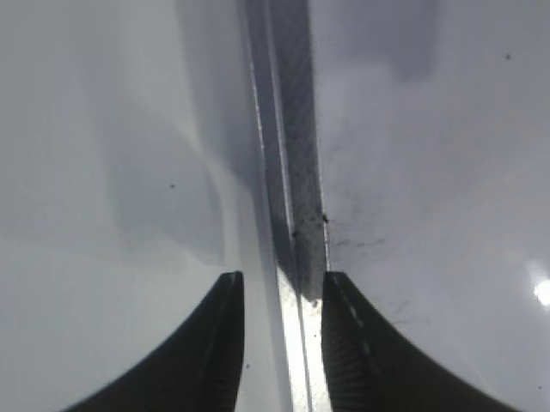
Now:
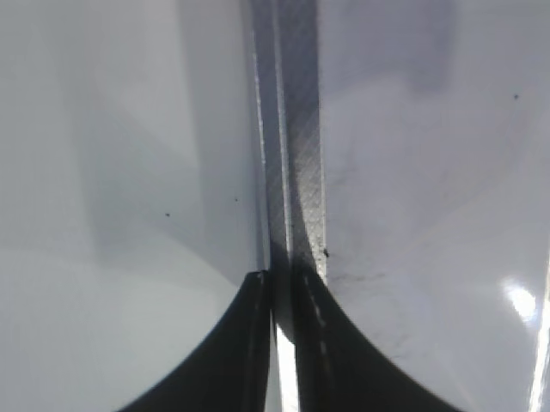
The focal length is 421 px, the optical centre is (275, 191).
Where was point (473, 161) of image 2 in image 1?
[467, 125]
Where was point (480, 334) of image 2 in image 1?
[482, 299]
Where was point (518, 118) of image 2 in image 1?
[511, 81]
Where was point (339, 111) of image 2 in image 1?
[332, 77]
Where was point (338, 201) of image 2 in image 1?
[334, 167]
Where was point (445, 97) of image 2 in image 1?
[437, 61]
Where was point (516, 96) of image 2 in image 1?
[508, 57]
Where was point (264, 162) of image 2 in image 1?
[261, 130]
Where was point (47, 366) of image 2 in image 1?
[61, 333]
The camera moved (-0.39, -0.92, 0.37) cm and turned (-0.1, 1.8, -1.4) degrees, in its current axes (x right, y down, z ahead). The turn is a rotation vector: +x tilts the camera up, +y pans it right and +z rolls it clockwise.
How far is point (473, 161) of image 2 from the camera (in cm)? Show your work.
In image 1: (467, 125)
Lens distortion: small
Without the rotation = (467, 125) rotated by (0.1, -1.8, 1.4) degrees = (453, 130)
Shift in y = 130 - 161 = -31 px
Pixels from centre = 130 - 191 = -61 px
Depth = (focal length × move down - pixels from centre × move ahead) / shift = (421 × (-0.92) - (-61) × 0.37) / (-31) = (-387.32 - (-22.57)) / (-31) = -364.75 / (-31) = 11.8 cm
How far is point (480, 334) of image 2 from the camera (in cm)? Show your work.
In image 1: (482, 299)
Lens distortion: small
Without the rotation = (482, 299) rotated by (0.1, -1.8, 1.4) degrees = (463, 301)
Shift in y = 301 - 334 = -33 px
Pixels from centre = 301 - 191 = 110 px
Depth = (focal length × move down - pixels from centre × move ahead) / shift = (421 × (-0.92) - 110 × 0.37) / (-33) = (-387.32 - 40.7) / (-33) = -428.02 / (-33) = 13.0 cm
